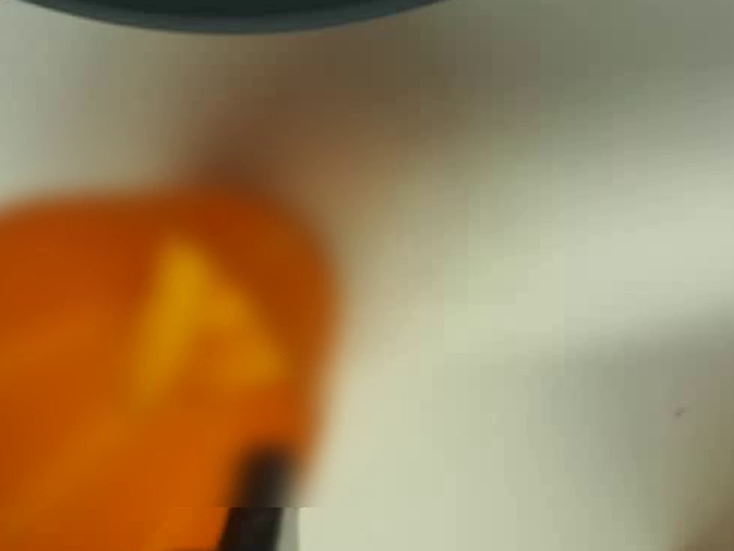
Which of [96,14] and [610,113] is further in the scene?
[610,113]

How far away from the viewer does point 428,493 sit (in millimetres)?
271

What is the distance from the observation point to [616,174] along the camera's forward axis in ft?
0.79

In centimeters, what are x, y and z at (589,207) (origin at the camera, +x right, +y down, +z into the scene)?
(4.9, -1.5, 24.4)

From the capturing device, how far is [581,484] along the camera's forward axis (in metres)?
0.26

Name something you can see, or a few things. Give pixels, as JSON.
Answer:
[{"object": "orange cup", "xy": [59, 385]}]

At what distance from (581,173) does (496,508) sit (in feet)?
0.28

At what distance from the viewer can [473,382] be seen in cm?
26.1

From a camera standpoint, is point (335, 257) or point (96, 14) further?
point (335, 257)

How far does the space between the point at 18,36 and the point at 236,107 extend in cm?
5.4

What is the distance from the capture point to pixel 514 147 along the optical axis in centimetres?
24.4

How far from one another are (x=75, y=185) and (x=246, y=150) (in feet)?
0.15

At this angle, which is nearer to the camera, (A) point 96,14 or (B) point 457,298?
(A) point 96,14

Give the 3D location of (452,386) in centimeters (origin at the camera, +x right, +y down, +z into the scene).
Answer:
(2.0, 2.7, 26.2)

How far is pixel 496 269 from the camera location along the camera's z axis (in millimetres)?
252

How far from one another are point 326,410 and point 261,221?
2.00 inches

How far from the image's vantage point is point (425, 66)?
9.60 inches

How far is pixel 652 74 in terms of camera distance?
9.22 inches
